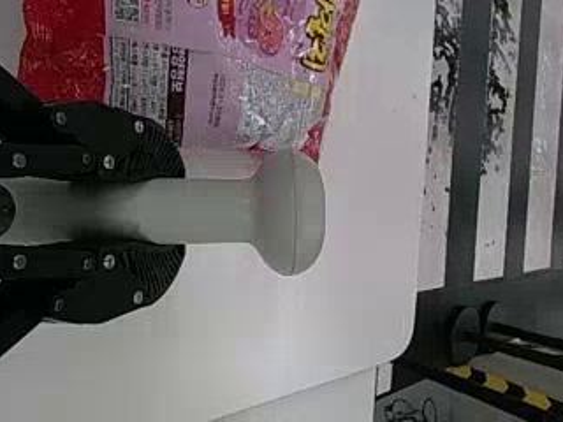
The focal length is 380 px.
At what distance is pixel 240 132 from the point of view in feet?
0.821

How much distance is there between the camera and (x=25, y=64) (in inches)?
7.77

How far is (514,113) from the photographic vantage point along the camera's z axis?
7.748ft

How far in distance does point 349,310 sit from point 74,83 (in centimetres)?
32.0

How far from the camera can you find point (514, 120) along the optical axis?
7.769 ft

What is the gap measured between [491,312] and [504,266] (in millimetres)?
326

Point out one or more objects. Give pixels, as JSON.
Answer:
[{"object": "scanner", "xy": [291, 210]}]

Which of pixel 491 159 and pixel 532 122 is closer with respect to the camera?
pixel 491 159

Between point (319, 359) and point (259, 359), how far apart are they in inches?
2.92

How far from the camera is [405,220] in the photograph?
0.455 meters

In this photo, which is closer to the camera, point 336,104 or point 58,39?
point 58,39

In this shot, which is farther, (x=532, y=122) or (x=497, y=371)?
(x=532, y=122)

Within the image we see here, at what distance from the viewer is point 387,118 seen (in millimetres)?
425

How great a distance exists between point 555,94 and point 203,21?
343.6 cm

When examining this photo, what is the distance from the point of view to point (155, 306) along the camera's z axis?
0.284 m

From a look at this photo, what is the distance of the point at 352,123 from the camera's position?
1.291 ft

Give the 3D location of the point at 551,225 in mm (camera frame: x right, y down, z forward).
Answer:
(2136, 119, 2874)

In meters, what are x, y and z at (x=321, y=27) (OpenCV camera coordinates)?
(0.030, -0.136, 0.280)
